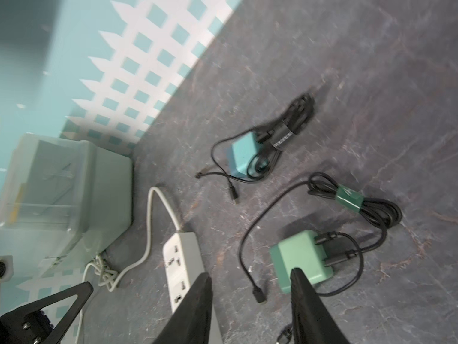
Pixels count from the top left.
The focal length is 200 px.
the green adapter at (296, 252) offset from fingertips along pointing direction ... 3 in
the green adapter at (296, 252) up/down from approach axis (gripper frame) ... Down: 2 in
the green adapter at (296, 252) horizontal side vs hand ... Right
